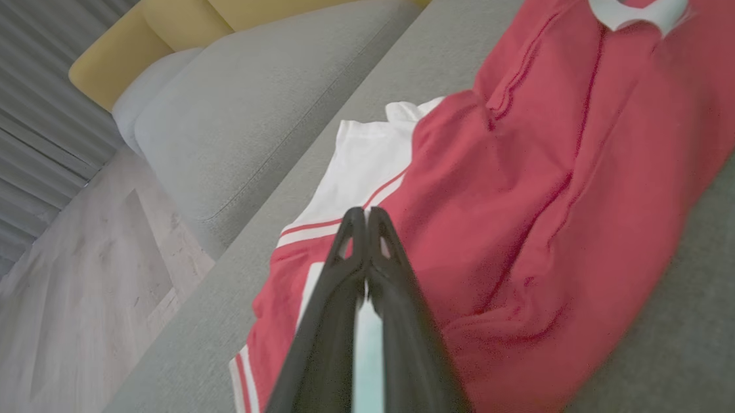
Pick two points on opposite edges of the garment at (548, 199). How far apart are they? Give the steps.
Physical size ≈ 16.2 cm
Edges: (404, 102), (660, 276)
Apparent size = sqrt((660 - 404)^2 + (276 - 102)^2) = 310 px
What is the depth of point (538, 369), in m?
0.109
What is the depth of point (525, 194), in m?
0.139
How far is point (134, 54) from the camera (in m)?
2.070
